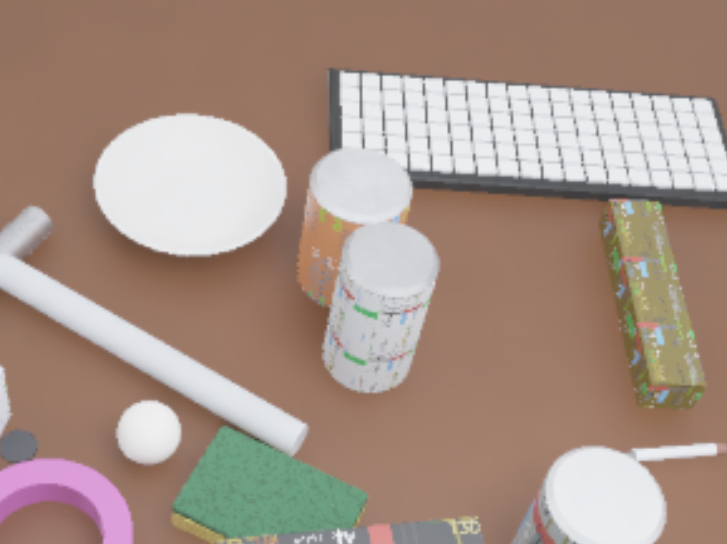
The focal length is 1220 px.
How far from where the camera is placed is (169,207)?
3.200ft

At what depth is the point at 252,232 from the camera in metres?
0.95

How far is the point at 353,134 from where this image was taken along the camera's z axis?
40.89 inches

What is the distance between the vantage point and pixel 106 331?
0.87 metres

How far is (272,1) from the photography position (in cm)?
116.2
